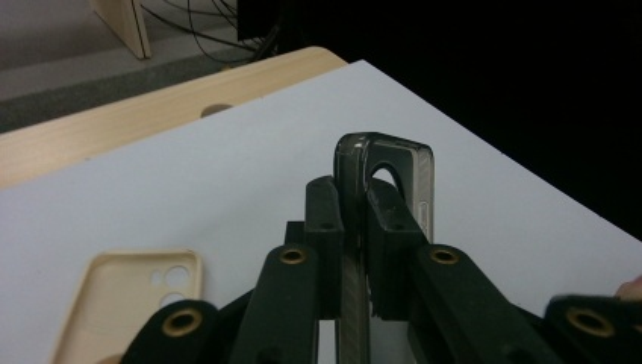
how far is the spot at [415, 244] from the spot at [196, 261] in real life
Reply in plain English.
Roughly 221 mm in a straight line.
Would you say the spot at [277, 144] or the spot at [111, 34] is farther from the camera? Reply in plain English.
The spot at [111, 34], I'd say.
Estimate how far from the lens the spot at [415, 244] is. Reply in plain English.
Approximately 78 mm.
